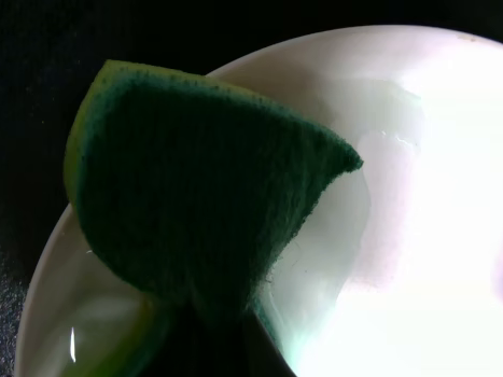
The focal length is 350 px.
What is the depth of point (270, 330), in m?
0.11
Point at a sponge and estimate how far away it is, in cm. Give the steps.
Pixel: (200, 168)
Edges: (74, 125), (290, 238)
Apparent span = √((290 − 74)² + (238 − 125)²) = 244 px
Real span ≈ 6.5 cm
Distance = focal length × real span ÷ apparent span = 350 × 6.5 ÷ 244 = 9.3 cm
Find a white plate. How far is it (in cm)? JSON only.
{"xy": [409, 291], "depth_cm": 11.4}
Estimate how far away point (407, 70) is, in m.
0.09
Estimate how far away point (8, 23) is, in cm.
8.9
